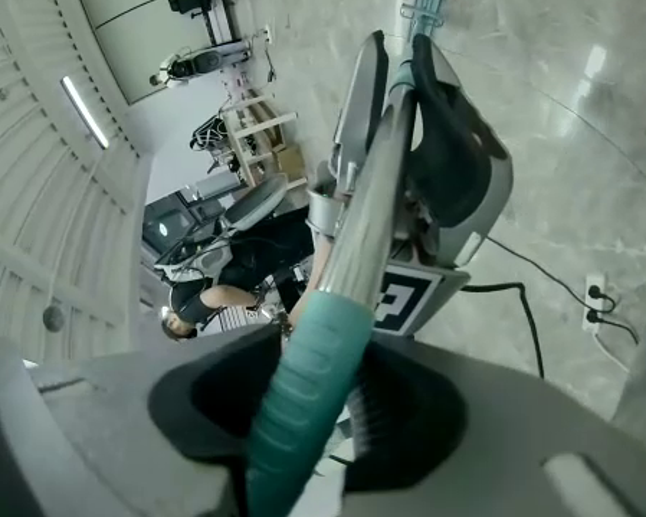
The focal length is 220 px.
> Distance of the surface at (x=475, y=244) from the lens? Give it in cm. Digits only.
10
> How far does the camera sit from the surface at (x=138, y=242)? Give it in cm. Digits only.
267
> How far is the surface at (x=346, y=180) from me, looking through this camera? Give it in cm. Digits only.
14
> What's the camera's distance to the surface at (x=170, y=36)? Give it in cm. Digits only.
199
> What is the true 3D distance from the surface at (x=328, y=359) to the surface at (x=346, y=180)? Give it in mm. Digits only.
111
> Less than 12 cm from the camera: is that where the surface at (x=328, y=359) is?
Yes.
